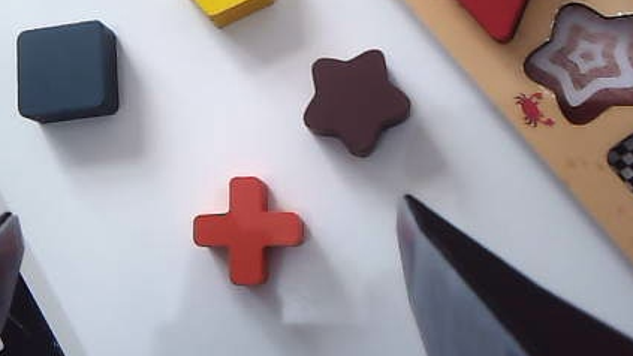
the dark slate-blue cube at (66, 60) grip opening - 3.6 centimetres.
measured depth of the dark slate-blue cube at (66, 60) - 24.8 centimetres.
